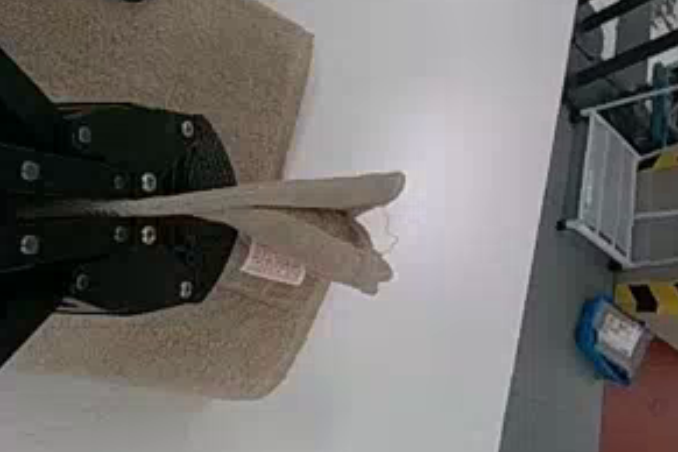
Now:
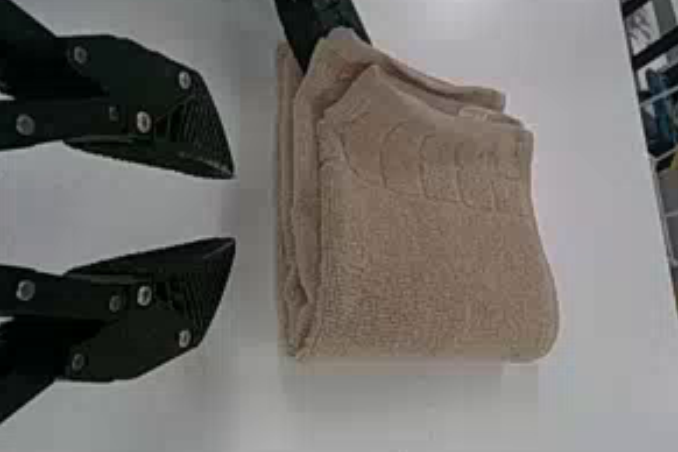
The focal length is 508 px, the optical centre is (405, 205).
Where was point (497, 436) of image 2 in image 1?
[202, 432]
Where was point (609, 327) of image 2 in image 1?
[419, 329]
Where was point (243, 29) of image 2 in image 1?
out of view
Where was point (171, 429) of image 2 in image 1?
out of view
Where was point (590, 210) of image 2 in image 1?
[445, 196]
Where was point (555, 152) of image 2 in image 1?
[421, 122]
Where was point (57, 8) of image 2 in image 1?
out of view
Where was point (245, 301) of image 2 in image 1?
out of view
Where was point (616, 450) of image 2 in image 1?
out of view
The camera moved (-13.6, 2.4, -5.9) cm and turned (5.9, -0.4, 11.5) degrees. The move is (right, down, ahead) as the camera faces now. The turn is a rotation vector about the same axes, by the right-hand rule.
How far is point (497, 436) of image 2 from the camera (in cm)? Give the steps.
Match in image 1: (202, 432)
Lens distortion: small
Corrected for the turn = (202, 432) rotated by (-5.9, 0.4, -11.5) degrees = (252, 536)
Shift in x = 252 - 497 = -245 px
Pixels from centre = 252 - 405 = -153 px
Depth = (focal length * move right - pixels from centre * move ahead) / shift = (508 * (-13.6) - (-153) * (-5.9)) / (-245) = (-6908.8 - 902.7) / (-245) = -7811.5 / (-245) = 31.9 cm
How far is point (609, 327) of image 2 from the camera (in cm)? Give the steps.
Match in image 1: (419, 329)
Lens distortion: small
Corrected for the turn = (419, 329) rotated by (-5.9, 0.4, -11.5) degrees = (454, 380)
Shift in x = 454 - 609 = -155 px
Pixels from centre = 454 - 405 = 49 px
Depth = (focal length * move right - pixels from centre * move ahead) / shift = (508 * (-13.6) - 49 * (-5.9)) / (-155) = (-6908.8 - (-289.1)) / (-155) = -6619.7 / (-155) = 42.7 cm
